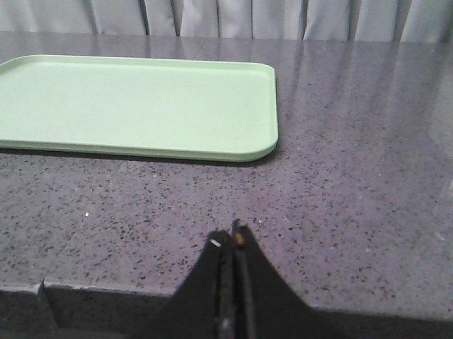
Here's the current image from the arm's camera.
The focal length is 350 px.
The approach depth from the fingertips to the tray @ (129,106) is about 28.0cm.
Measured against the claw, the tray lies left.
